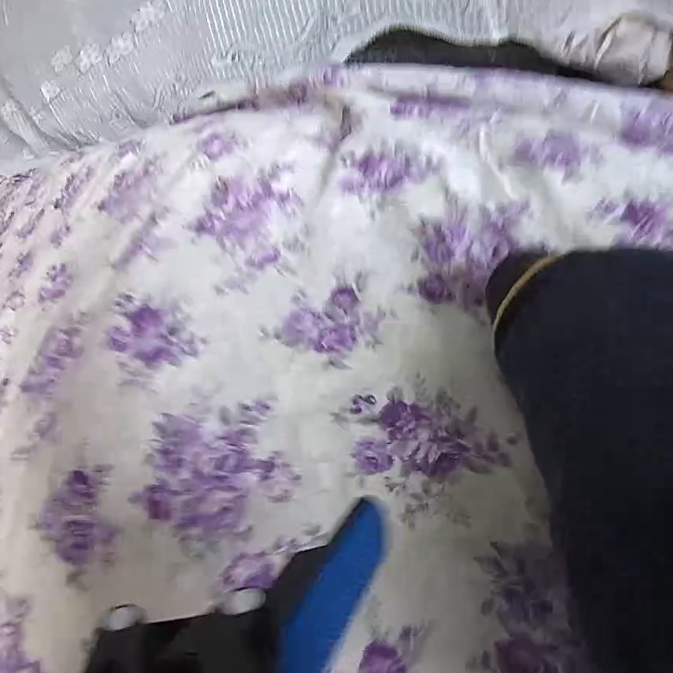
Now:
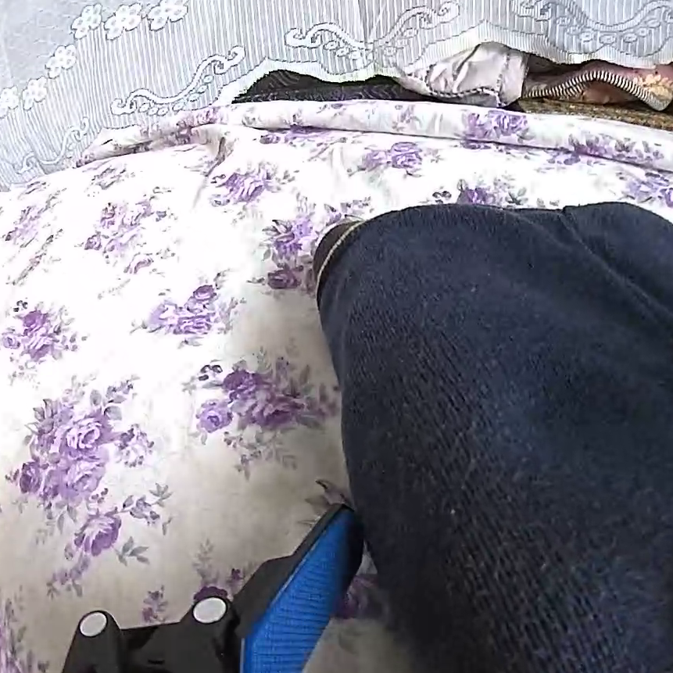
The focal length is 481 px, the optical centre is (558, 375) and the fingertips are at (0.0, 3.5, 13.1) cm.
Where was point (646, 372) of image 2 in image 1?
out of view
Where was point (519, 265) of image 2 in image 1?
out of view
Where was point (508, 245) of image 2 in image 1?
out of view
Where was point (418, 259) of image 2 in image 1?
[615, 312]
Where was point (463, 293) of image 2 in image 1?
[661, 355]
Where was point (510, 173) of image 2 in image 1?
out of view
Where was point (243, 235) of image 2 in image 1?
[384, 232]
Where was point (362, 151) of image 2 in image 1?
[512, 140]
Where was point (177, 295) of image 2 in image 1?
[313, 298]
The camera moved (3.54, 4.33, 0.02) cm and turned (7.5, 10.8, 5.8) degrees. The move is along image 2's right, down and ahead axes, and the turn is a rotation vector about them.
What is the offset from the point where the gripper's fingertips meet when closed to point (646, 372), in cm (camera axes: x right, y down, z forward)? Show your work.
Same point in image 1: out of view, so can't triangulate
Depth by eye ≈ 13.4 cm
Right of the camera = (x - centre x) · depth / focal length = (646 - 558) · 13.4 / 481 = 2.5 cm
Down from the camera = (y - centre y) · depth / focal length = (372 - 375) · 13.4 / 481 = -0.1 cm
Offset = (right, down, depth) - fingertips = (2.5, -0.1, 13.4) - (0.0, 3.5, 13.1) = (2.5, -3.6, 0.3) cm
Would the fingertips close on that exact spot? no
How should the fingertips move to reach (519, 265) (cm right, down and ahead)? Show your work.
Same point in image 1: out of view, so can't triangulate
Depth by eye ≈ 15.7 cm
Right of the camera = (x - centre x) · depth / focal length = (519 - 558) · 15.7 / 481 = -1.3 cm
Down from the camera = (y - centre y) · depth / focal length = (265 - 375) · 15.7 / 481 = -3.6 cm
Offset = (right, down, depth) - fingertips = (-1.3, -3.6, 15.7) - (0.0, 3.5, 13.1) = (-1.3, -7.1, 2.6) cm
Would the fingertips close on that exact spot? no
